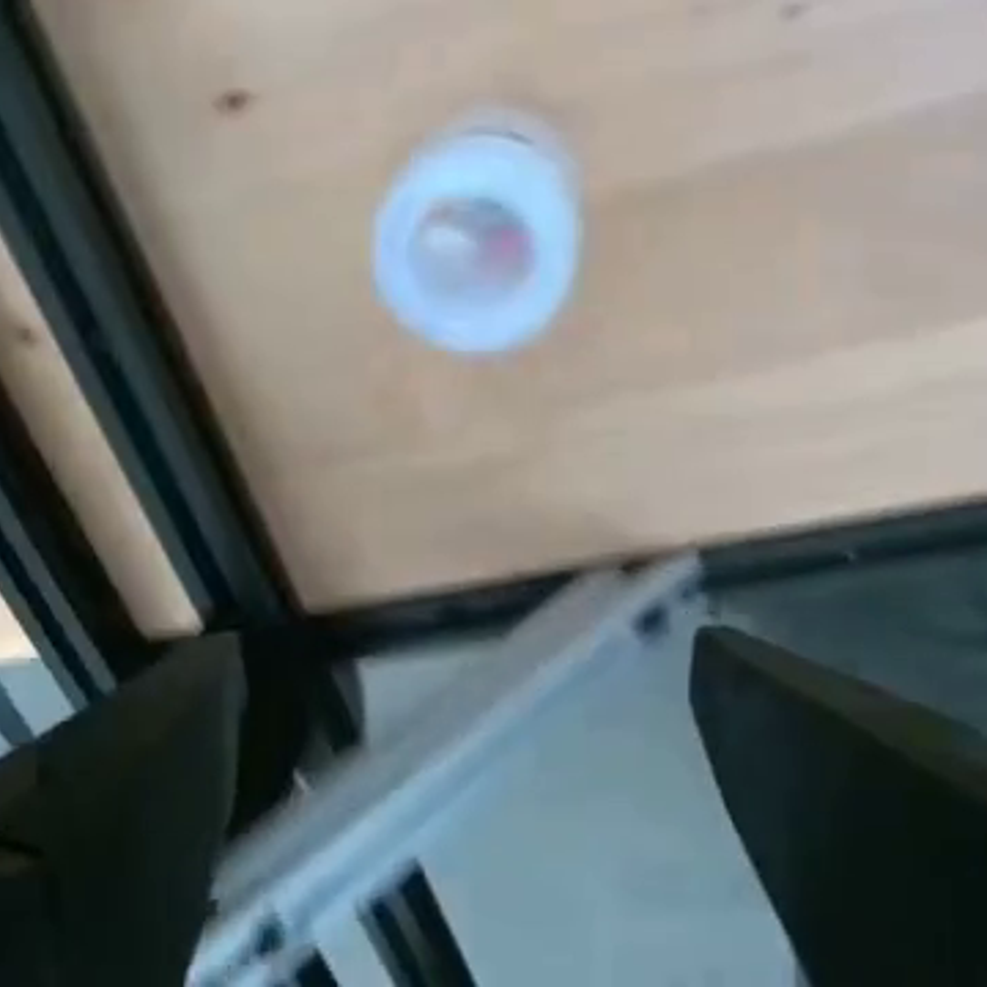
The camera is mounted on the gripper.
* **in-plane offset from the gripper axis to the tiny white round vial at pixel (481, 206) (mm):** 5 right, 51 up
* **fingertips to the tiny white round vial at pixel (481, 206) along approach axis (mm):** 54
